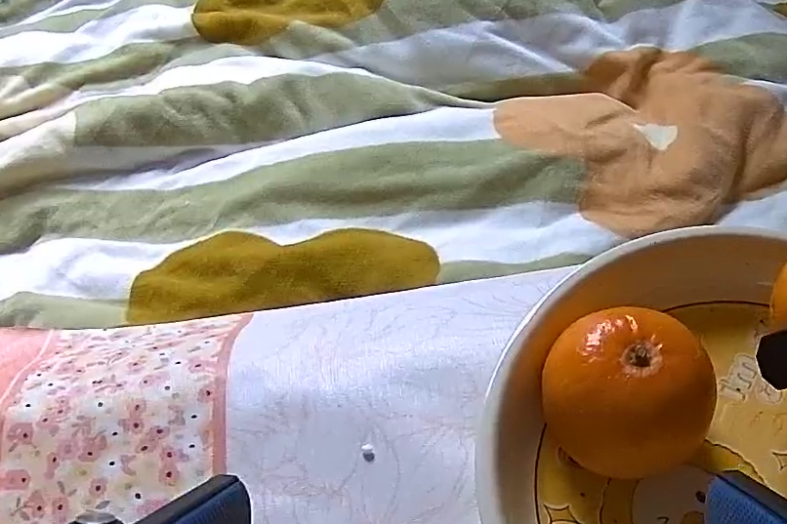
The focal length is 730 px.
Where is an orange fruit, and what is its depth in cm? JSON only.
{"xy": [626, 377], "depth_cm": 22.3}
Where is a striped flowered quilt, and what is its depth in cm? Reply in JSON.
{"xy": [306, 99], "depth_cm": 67.4}
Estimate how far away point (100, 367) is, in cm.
30.0
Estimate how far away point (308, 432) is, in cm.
27.0
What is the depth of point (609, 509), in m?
0.242
